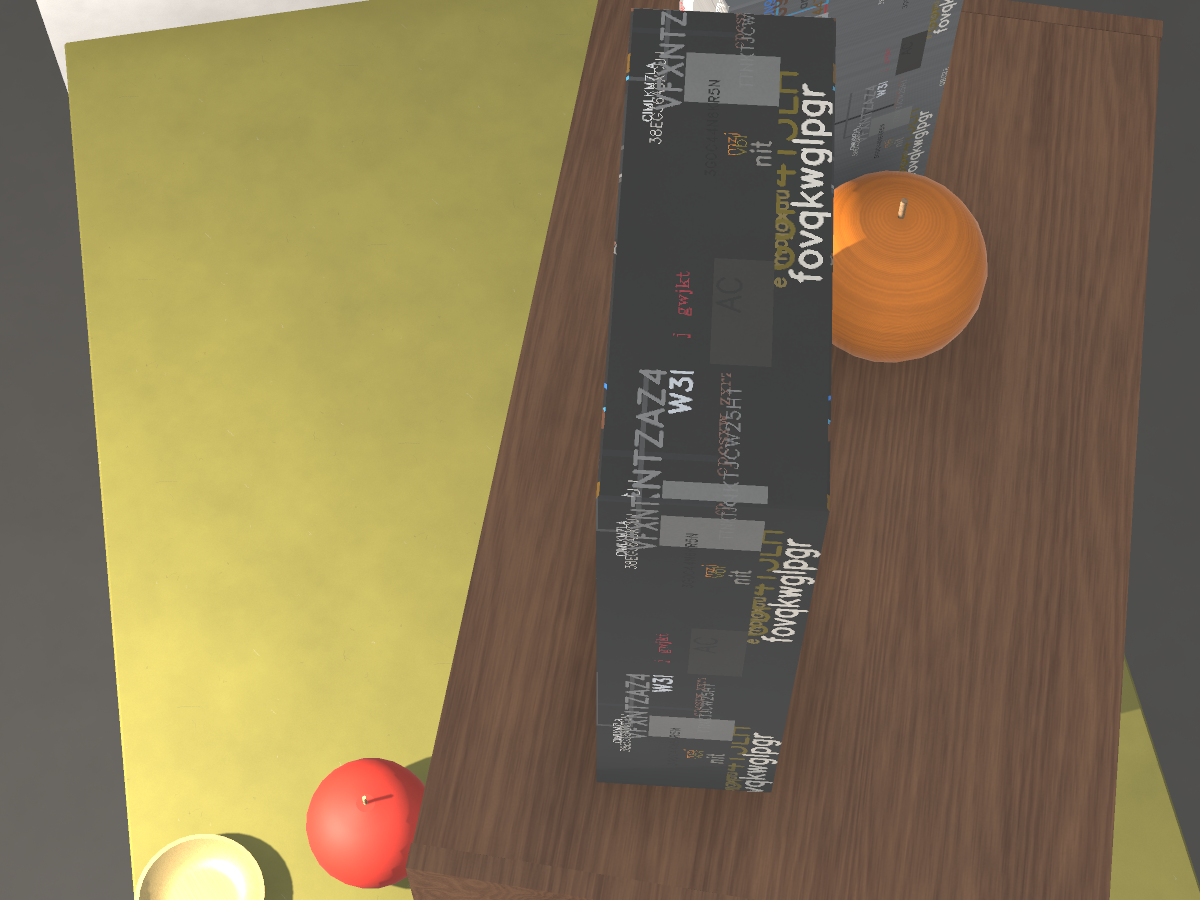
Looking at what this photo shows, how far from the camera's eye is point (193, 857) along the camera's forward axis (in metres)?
1.427

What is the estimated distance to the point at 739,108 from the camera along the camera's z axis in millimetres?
643

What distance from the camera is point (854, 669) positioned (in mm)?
797

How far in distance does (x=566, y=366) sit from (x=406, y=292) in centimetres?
80.4

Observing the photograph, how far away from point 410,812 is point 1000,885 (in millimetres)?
677

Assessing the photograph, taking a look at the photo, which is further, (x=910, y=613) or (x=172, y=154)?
(x=172, y=154)

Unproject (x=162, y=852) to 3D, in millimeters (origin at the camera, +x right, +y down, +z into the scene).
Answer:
(-287, 264, 1418)

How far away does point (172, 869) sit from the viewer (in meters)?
1.423

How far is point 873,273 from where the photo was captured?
80.6 cm

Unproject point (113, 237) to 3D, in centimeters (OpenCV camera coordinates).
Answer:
(-37.6, -16.4, 167.1)

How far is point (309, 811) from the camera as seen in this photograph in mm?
1392

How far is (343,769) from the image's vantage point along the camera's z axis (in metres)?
1.395

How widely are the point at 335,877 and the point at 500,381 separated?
0.404 metres

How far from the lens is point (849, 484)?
0.834 meters

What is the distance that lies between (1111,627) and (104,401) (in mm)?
976

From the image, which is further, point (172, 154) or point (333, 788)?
point (172, 154)
